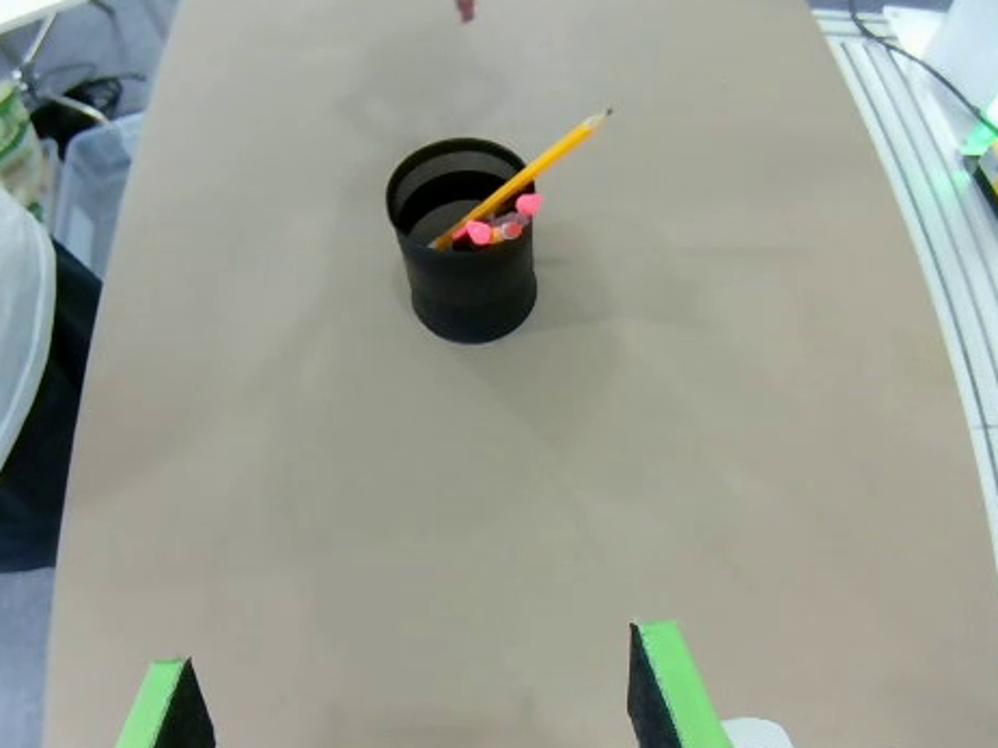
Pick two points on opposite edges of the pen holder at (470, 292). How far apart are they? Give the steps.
True size: about 12.5 cm
Edges: (448, 141), (476, 342)
Size in the image = sqrt((476 - 448)^2 + (342 - 141)^2) = 203 px
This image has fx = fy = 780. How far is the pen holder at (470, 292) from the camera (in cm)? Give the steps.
Distance = focal length * true size / size in the image = 780 * 12.5 / 203 = 48.0 cm
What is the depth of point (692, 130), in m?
0.529
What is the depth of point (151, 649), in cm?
45.4
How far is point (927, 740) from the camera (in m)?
0.357
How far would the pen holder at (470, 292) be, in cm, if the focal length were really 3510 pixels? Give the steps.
Distance = focal length * true size / size in the image = 3510 * 12.5 / 203 = 216.1 cm
